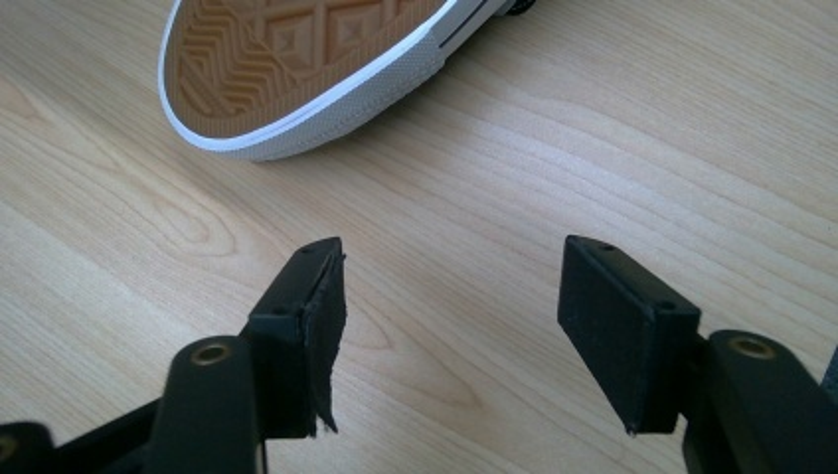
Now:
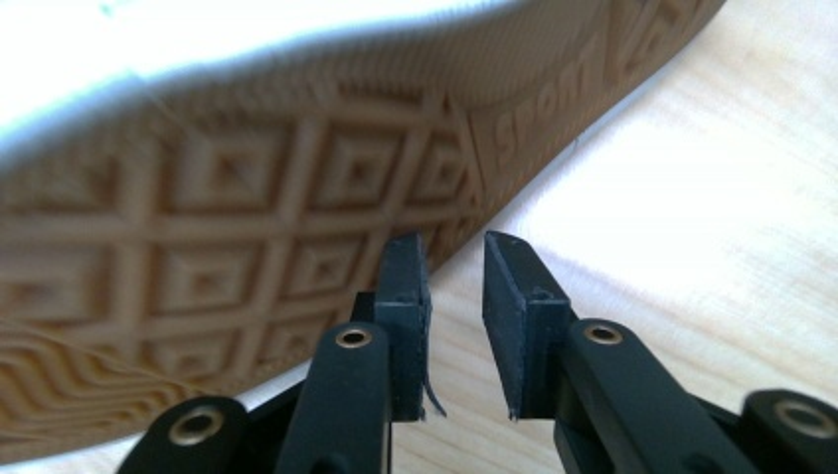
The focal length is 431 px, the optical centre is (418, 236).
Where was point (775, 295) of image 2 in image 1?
[805, 152]
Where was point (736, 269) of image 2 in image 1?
[773, 132]
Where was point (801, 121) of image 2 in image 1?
out of view
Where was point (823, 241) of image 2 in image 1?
out of view
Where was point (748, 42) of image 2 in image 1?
out of view
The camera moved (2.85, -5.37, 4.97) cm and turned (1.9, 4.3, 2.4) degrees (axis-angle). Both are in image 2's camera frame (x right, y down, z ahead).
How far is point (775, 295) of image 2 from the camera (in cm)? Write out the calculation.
Same point in image 1: (805, 152)
Lens distortion: small
With the camera's turn undone = (805, 152) rotated by (-1.9, -4.3, -2.4) degrees = (745, 157)
Shift in y = 157 - 295 = -138 px
Pixels from centre = 157 - 236 = -79 px
Depth = (focal length * move down - pixels from centre * move ahead) / shift = (431 * (-5.37) - (-79) * 4.97) / (-138) = (-2314.47 - (-392.63)) / (-138) = -1921.84 / (-138) = 13.9 cm
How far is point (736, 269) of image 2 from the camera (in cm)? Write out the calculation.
Same point in image 1: (773, 132)
Lens distortion: small
With the camera's turn undone = (773, 132) rotated by (-1.9, -4.3, -2.4) degrees = (715, 139)
Shift in y = 139 - 269 = -130 px
Pixels from centre = 139 - 236 = -97 px
Depth = (focal length * move down - pixels from centre * move ahead) / shift = (431 * (-5.37) - (-97) * 4.97) / (-130) = (-2314.47 - (-482.09)) / (-130) = -1832.38 / (-130) = 14.1 cm
